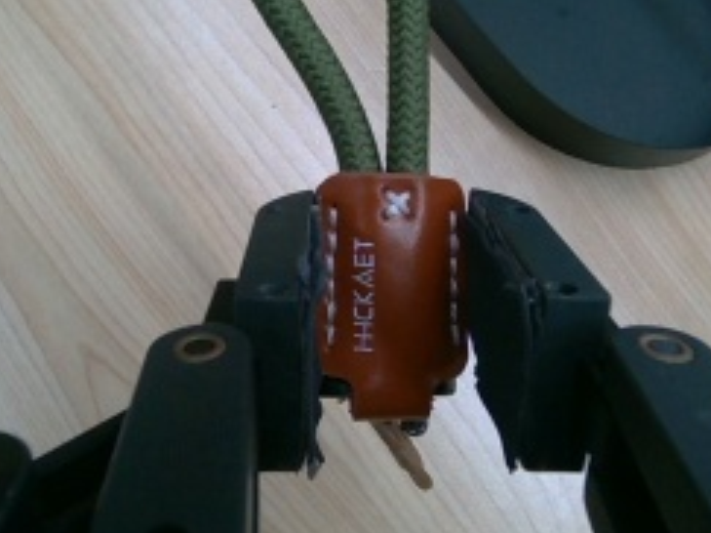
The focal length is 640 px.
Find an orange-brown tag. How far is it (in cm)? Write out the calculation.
Location: (393, 332)
Endpoints: (392, 174), (392, 417)
Apparent size = 417 - 174 = 243 px
Real size ~ 3.7 cm
Depth = focal length * real size / apparent size = 640 * 3.7 / 243 = 9.7 cm
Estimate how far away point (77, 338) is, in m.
0.23
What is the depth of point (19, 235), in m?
0.23
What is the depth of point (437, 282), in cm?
9.7
